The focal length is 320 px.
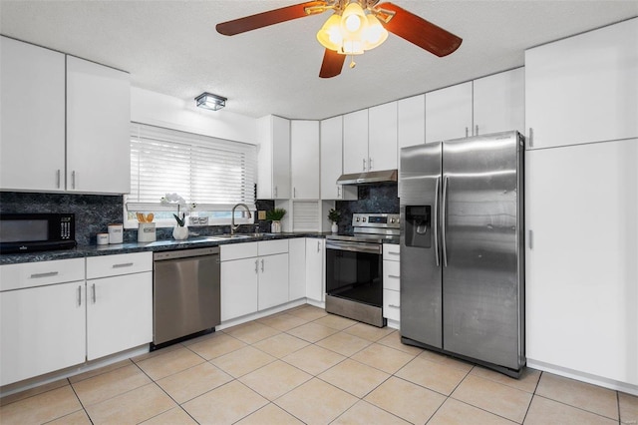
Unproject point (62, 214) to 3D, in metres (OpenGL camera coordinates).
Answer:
(-2.11, -0.02, -2.60)

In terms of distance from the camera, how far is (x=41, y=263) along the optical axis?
220cm

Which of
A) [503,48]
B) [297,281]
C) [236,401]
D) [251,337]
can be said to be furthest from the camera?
[297,281]

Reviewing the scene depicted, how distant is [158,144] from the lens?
11.2 ft

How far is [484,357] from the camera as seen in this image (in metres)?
2.46

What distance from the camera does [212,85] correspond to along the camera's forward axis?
123 inches

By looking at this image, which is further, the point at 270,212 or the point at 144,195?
the point at 270,212

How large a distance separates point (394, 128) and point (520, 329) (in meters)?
2.31

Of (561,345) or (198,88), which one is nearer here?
(561,345)

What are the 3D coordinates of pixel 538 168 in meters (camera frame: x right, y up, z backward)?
(1.69, 0.34, -2.43)

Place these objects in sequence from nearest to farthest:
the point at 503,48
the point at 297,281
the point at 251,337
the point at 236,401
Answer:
1. the point at 236,401
2. the point at 503,48
3. the point at 251,337
4. the point at 297,281

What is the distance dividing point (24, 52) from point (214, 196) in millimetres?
2054

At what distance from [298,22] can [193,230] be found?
2520 mm

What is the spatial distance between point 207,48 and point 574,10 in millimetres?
2516

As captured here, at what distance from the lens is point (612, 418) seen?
189 cm

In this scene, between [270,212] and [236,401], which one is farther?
[270,212]

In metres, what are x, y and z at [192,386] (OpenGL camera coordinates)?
(-0.89, -1.23, -2.25)

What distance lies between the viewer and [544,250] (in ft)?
7.88

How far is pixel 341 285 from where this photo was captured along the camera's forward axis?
12.2ft

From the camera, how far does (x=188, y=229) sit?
3627mm

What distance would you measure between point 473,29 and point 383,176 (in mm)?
1673

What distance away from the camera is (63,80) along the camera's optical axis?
8.26 feet

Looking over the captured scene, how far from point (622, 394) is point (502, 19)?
2635 millimetres
